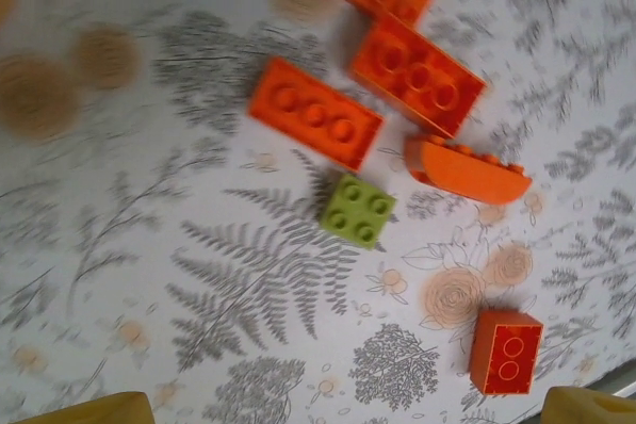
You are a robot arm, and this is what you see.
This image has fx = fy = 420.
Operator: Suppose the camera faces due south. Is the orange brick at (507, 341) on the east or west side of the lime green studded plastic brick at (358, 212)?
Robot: west
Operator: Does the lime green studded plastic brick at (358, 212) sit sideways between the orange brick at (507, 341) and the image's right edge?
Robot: no
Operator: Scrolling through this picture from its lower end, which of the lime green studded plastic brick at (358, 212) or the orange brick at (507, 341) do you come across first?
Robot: the orange brick
